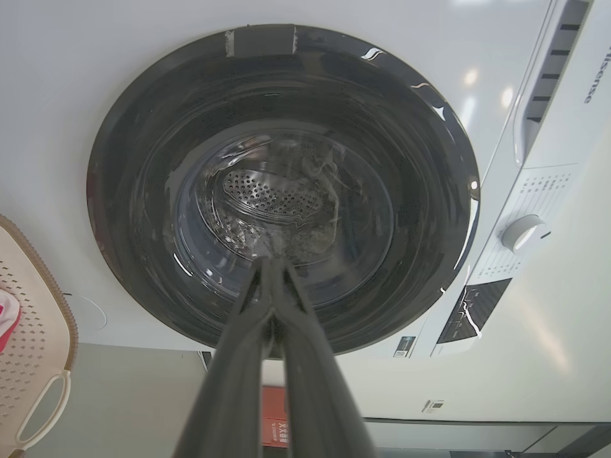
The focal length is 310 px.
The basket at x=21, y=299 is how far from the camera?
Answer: roughly 42.2 centimetres
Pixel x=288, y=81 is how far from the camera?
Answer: roughly 33.3 centimetres
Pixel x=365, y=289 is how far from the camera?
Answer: roughly 51.9 centimetres
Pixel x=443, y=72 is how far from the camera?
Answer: roughly 34.9 centimetres
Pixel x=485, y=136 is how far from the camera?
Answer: roughly 39.8 centimetres
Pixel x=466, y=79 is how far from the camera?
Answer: roughly 35.4 centimetres
